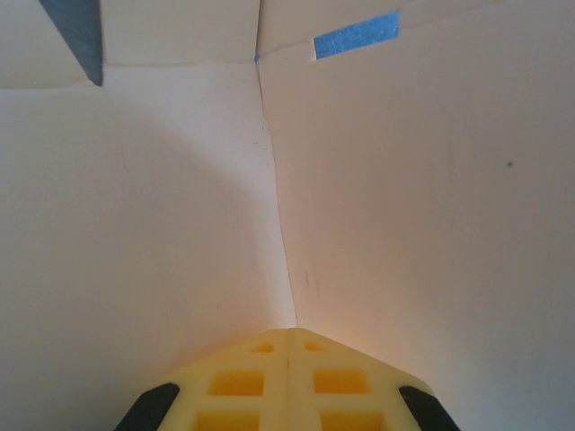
Not the pixel distance, the real one: how far is the point at (168, 126) from the point at (193, 396)?
Options: 2.4 centimetres | 5.2 centimetres
Answer: 5.2 centimetres
Not the pixel distance, the real one: how far is the point at (447, 390) from the point at (101, 84)?
Options: 9.8 centimetres | 2.4 centimetres | 19.7 centimetres | 4.9 centimetres
Answer: 9.8 centimetres
Not the pixel distance, the real one: how far is the point at (371, 365) from the point at (347, 128)?
Options: 5.0 centimetres | 2.7 centimetres
Answer: 5.0 centimetres
